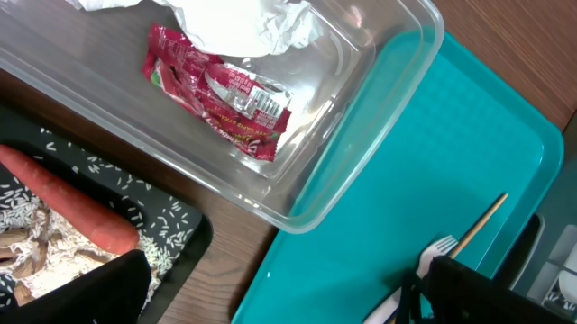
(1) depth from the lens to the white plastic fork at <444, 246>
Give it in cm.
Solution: Roughly 36.9 cm
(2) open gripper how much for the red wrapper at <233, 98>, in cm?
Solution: Roughly 5.3 cm
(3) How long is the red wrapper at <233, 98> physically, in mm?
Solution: Roughly 125 mm
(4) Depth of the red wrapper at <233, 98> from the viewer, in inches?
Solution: Roughly 10.1 in
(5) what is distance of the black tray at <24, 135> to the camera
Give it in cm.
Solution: Roughly 23.6 cm
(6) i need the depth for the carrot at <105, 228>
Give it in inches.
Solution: Roughly 9.6 in
